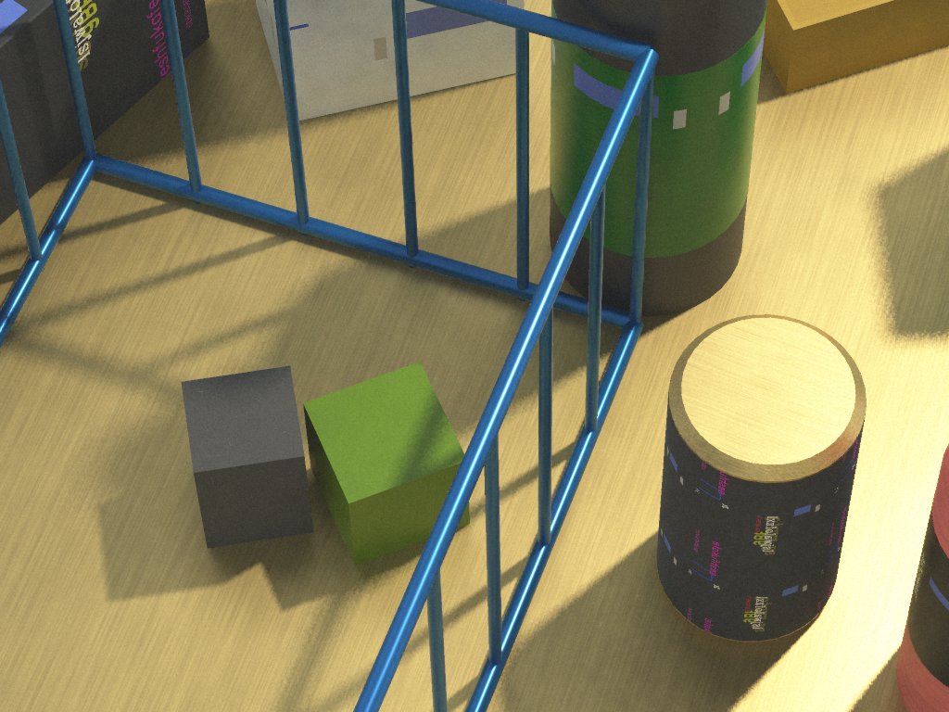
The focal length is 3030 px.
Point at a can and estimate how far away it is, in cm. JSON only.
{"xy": [757, 476], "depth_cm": 99.6}
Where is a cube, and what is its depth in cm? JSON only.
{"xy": [383, 460], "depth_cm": 108.7}
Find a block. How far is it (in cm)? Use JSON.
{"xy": [247, 456], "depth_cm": 107.8}
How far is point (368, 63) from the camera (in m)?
1.208
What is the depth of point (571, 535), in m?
1.121
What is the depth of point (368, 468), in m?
1.085
